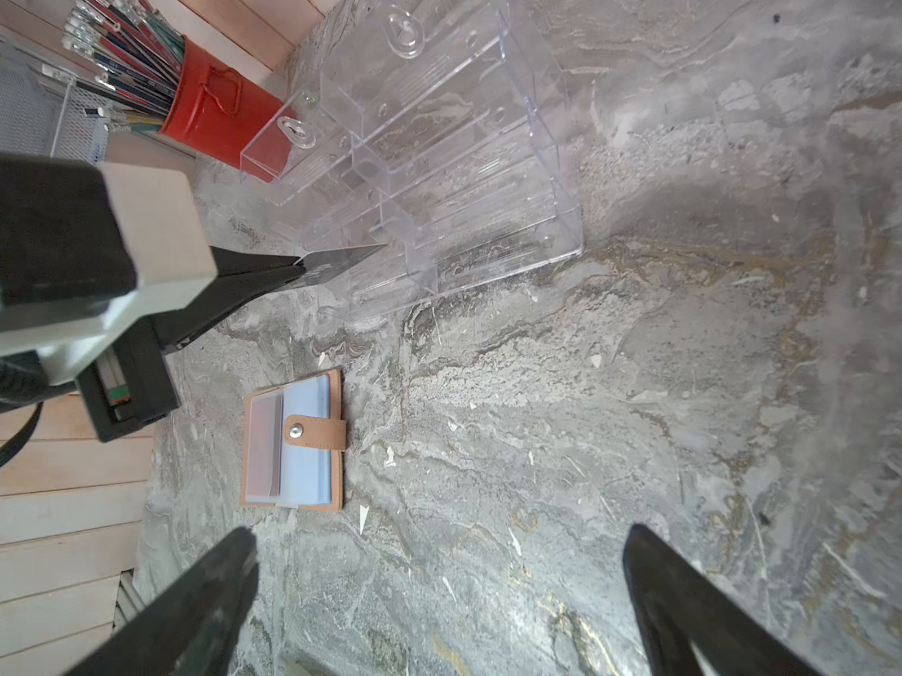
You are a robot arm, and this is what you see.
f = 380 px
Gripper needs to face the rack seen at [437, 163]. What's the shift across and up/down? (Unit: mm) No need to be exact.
left: 6 millimetres, up: 67 millimetres
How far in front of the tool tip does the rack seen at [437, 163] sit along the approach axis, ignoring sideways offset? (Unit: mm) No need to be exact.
approximately 246 millimetres
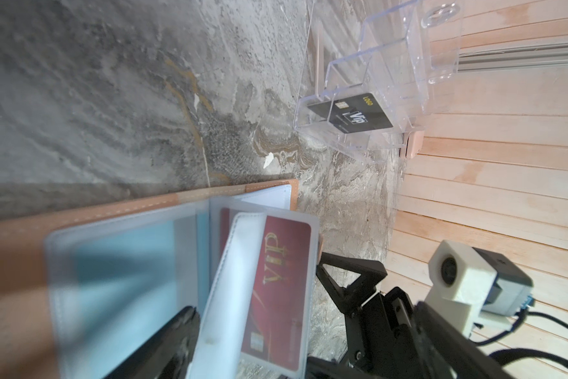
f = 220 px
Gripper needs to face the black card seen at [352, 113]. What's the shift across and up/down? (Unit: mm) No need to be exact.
right: 42 millimetres, up: 58 millimetres
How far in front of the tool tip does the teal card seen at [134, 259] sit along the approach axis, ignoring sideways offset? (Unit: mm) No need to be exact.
approximately 11 millimetres
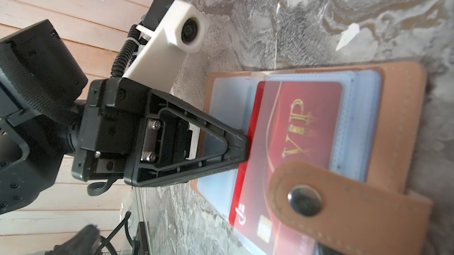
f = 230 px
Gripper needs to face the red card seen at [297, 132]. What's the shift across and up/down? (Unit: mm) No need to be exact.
right: 41 millimetres, up: 28 millimetres
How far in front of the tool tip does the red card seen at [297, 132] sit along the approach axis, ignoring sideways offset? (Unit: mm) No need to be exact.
approximately 32 millimetres
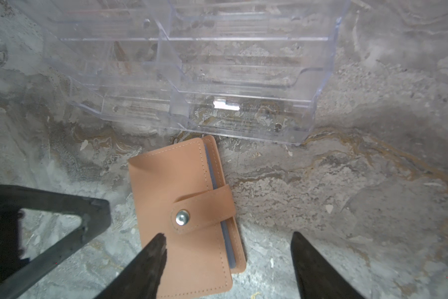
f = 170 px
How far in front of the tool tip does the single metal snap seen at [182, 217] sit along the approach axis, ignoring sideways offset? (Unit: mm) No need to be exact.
approximately 26 millimetres
